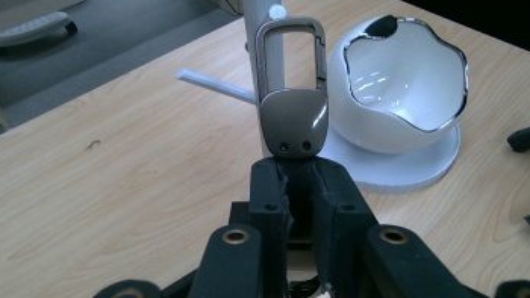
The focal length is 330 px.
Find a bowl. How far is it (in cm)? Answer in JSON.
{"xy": [397, 71], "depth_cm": 35.1}
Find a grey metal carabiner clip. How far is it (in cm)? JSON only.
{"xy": [291, 108], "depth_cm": 11.1}
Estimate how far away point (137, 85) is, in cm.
44.8
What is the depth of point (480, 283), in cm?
26.7
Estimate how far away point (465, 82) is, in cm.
30.1
